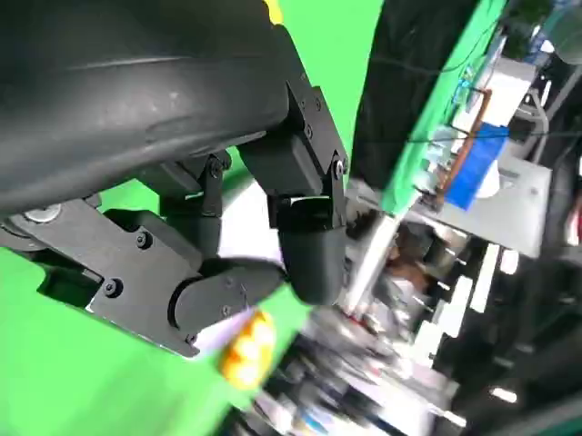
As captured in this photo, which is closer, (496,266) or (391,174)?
(391,174)

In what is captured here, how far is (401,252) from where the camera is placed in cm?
305.4

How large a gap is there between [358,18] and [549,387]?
4.282 metres

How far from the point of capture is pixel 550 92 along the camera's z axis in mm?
4397

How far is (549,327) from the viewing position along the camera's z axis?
3.724 metres

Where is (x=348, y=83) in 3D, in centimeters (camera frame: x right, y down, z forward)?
(6.9, -18.0, 47.0)

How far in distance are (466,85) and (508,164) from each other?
0.763 meters

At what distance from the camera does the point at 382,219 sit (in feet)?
3.952

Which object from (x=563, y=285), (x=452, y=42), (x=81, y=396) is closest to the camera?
(x=81, y=396)

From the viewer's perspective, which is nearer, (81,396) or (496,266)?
(81,396)

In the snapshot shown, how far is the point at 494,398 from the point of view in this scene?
409.5 cm

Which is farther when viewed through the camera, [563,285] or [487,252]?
[487,252]

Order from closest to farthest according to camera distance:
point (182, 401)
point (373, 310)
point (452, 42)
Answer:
point (182, 401) < point (452, 42) < point (373, 310)

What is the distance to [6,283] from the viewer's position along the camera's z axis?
16.6 centimetres

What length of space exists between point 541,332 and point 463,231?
3.411 metres

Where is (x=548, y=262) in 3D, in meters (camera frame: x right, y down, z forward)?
(2.932, 0.498, 4.110)

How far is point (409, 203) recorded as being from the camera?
1.081 m

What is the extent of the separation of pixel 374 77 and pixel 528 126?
189.83 inches

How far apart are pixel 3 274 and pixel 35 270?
14mm

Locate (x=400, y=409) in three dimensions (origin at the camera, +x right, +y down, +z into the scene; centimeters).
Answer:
(94.4, 172.5, 321.0)

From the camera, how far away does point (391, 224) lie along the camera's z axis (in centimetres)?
145.4

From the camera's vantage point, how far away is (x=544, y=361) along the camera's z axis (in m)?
3.611

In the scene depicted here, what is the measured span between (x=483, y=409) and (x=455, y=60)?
4705 millimetres
